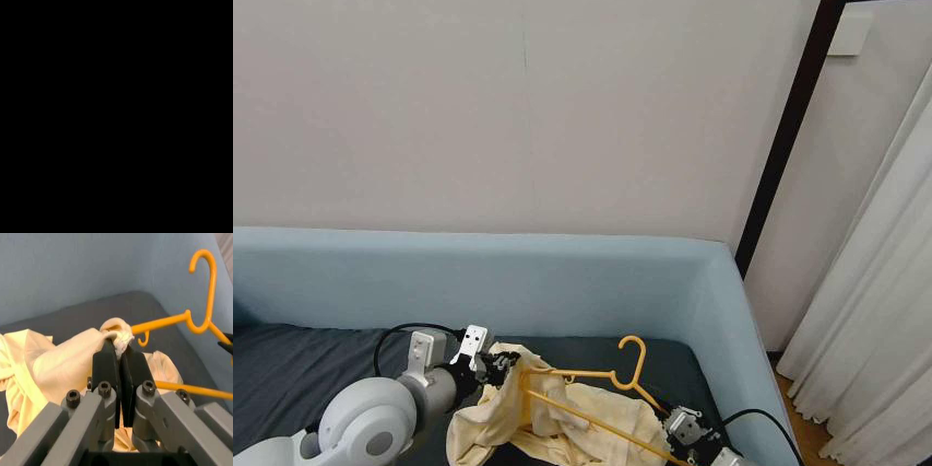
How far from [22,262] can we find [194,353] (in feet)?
2.228

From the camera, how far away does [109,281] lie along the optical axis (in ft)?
2.367

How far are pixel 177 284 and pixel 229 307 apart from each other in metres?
0.213

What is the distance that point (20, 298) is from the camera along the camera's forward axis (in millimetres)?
546

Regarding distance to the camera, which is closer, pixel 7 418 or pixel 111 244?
pixel 7 418

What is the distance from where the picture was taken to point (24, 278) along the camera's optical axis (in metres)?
0.514

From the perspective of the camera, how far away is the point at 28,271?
508 mm

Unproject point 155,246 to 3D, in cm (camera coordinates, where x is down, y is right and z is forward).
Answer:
(-34.3, 17.3, 72.0)

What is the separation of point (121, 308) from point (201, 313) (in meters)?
0.325

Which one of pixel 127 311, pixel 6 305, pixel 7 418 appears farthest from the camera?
pixel 127 311

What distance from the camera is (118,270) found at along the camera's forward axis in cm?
70.8

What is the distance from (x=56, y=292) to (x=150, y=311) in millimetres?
432

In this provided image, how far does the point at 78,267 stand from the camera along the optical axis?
0.603 metres

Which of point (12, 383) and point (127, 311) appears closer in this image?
point (12, 383)

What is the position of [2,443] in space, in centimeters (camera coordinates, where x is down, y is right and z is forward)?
(17.4, -28.1, 35.6)

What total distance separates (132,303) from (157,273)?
159 mm

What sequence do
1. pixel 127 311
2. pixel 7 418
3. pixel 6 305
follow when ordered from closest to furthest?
pixel 7 418
pixel 6 305
pixel 127 311

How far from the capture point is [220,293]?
22.46 inches

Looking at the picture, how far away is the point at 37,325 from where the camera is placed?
0.597m

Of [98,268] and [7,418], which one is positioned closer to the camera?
[7,418]

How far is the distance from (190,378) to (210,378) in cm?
8.4

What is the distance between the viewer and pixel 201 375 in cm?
60.5

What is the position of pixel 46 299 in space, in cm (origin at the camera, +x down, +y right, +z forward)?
(-15.1, -28.3, 61.0)
